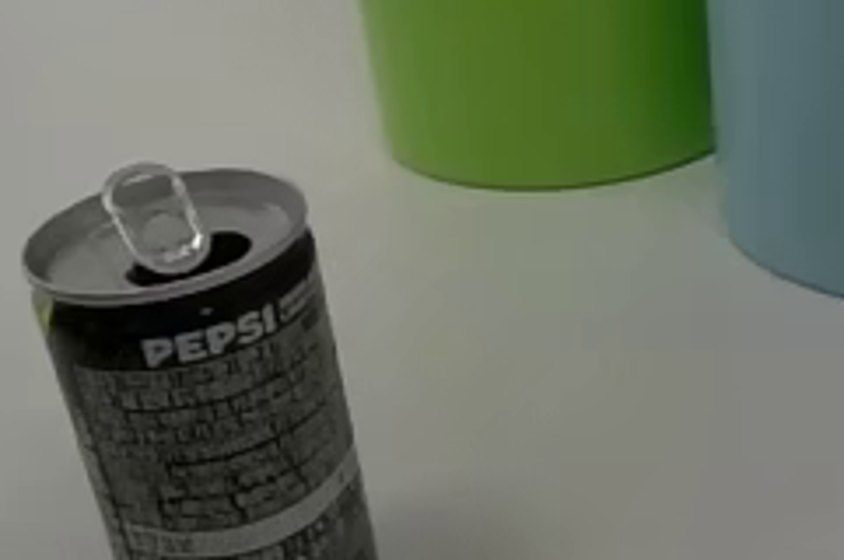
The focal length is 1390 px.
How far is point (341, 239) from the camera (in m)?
0.48
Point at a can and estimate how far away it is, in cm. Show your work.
Position in the image: (197, 369)
Edge pixels: (87, 474), (344, 405)
Size in the image = √((344 - 87)² + (474 - 405)²) = 266 px
Real size ≈ 5.0 cm
Depth = focal length · real size / size in the image = 1390 · 5.0 / 266 = 26.1 cm
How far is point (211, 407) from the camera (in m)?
0.24
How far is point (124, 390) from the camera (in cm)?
24.0
